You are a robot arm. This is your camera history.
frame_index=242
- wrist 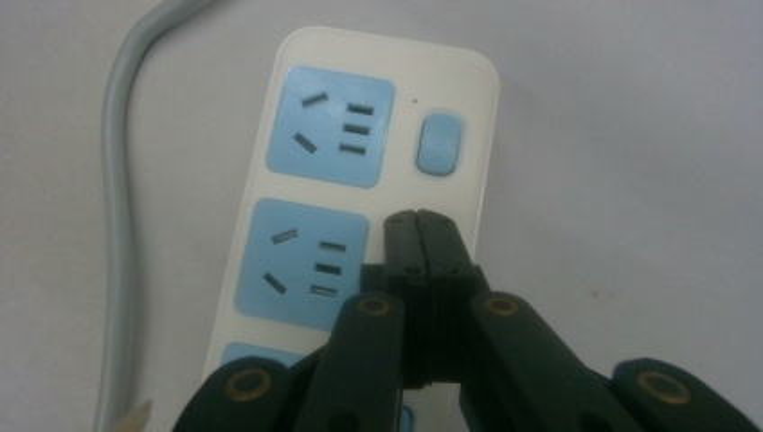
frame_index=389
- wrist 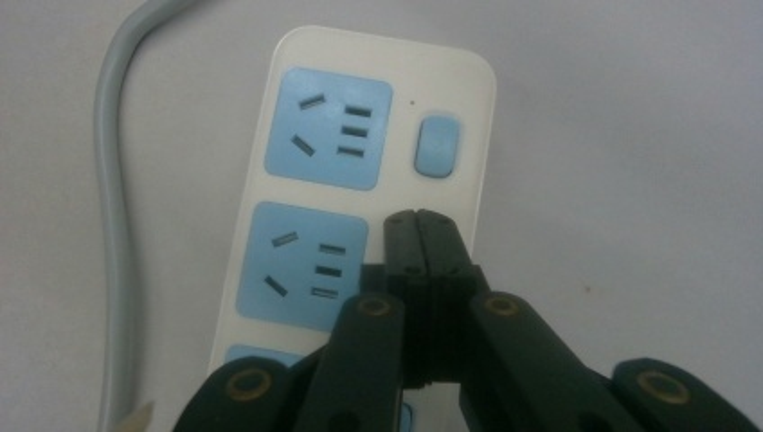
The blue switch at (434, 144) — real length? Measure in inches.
0.7

